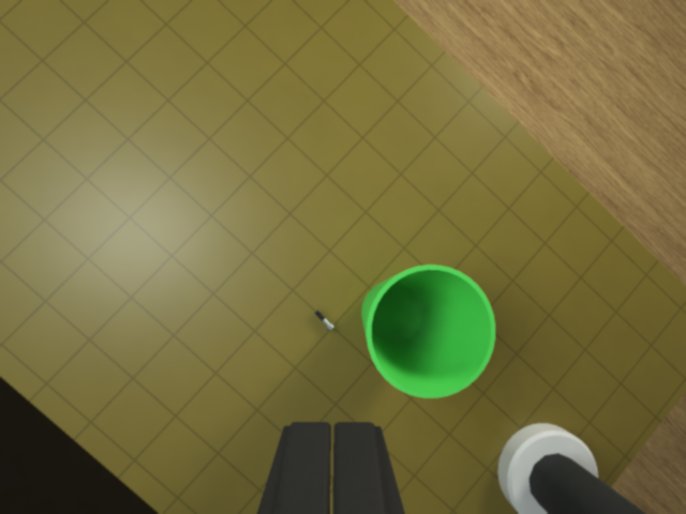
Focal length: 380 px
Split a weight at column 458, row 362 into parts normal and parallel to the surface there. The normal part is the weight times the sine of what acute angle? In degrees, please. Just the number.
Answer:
7
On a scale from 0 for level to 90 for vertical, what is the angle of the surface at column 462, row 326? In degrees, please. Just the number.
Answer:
83
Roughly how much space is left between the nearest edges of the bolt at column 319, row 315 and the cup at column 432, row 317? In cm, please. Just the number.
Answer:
2.7
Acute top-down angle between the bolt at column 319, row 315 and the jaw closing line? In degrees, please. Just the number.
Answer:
47
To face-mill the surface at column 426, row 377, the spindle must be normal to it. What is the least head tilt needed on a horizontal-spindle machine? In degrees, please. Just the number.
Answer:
7
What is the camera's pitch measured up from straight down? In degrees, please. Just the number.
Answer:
6
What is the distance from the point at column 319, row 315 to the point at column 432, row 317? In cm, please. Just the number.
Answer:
10.2
